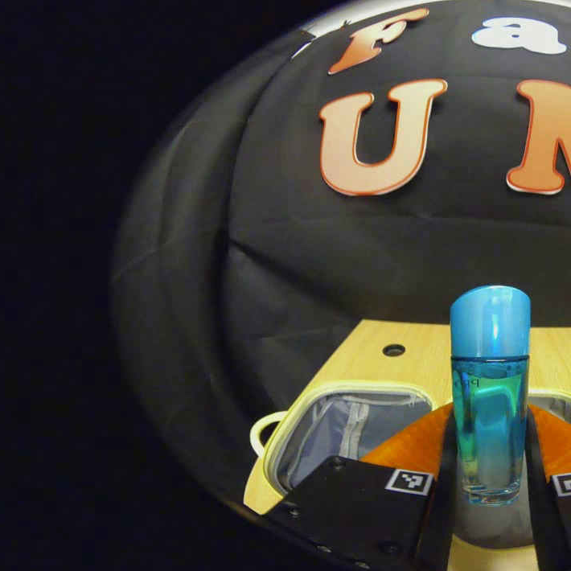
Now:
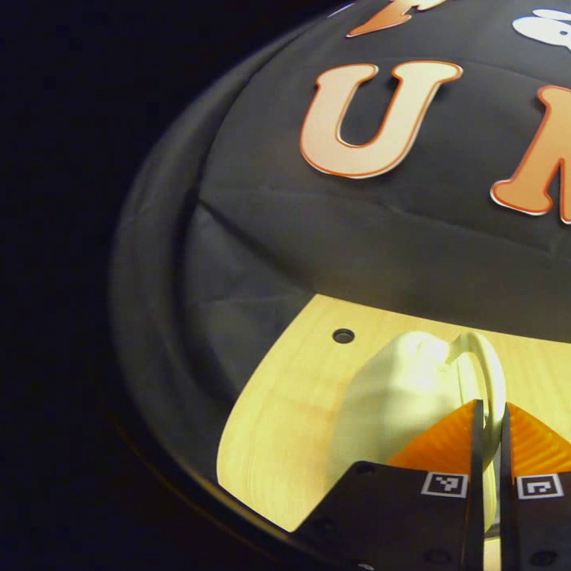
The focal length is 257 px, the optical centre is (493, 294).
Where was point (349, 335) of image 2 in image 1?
[399, 349]
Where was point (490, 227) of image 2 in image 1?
[516, 215]
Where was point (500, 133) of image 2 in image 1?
[497, 129]
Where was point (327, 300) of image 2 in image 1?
[374, 323]
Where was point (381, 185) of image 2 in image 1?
[405, 195]
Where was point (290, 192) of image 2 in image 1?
[319, 219]
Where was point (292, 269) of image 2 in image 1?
[334, 295]
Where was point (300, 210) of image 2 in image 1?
[332, 234]
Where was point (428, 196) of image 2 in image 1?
[450, 197]
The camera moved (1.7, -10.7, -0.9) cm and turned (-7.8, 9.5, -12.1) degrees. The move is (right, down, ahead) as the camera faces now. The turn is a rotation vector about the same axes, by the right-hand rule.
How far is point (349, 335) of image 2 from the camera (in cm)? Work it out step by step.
In image 1: (399, 349)
Lens distortion: too large to triangulate
Estimated depth ≈ 57.4 cm
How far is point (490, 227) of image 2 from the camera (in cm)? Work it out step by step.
In image 1: (516, 215)
Lens distortion: too large to triangulate
Estimated depth ≈ 53.2 cm
